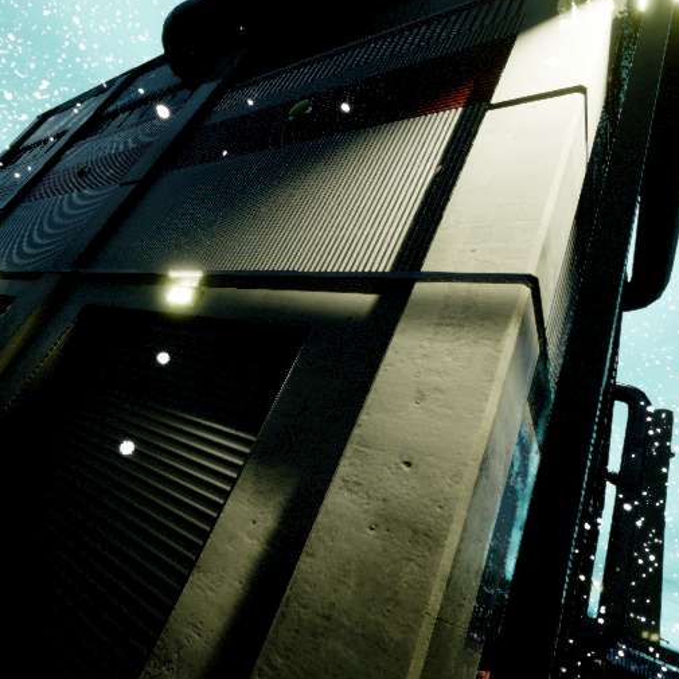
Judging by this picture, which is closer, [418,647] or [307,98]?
[418,647]

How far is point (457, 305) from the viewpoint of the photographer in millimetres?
3611

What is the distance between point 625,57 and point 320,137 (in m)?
7.04

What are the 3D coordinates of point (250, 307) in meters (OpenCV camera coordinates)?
(-1.08, -0.38, 5.19)

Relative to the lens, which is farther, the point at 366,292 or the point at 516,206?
the point at 366,292

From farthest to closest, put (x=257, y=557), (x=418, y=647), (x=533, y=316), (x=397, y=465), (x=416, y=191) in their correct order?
(x=416, y=191)
(x=533, y=316)
(x=257, y=557)
(x=397, y=465)
(x=418, y=647)

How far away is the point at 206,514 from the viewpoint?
4134 millimetres

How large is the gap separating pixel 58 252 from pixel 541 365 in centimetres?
992

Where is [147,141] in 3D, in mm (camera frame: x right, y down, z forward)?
(-4972, -5061, 11132)

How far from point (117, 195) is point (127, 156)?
283cm

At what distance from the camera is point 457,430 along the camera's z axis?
2.99 metres

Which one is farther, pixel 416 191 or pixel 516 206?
pixel 416 191

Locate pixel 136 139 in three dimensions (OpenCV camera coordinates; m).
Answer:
(-5.54, -5.42, 11.74)

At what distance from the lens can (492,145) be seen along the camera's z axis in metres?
4.61

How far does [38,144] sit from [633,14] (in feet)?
70.8

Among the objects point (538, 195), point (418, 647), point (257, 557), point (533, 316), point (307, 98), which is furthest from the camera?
point (307, 98)

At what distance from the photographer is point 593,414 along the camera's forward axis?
6.42 ft

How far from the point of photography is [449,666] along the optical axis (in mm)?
2794

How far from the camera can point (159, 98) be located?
13.7 metres

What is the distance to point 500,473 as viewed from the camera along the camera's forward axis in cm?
338

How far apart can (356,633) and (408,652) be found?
0.32m

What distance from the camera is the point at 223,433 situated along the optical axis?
4.66 m

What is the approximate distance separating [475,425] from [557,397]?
3.13ft
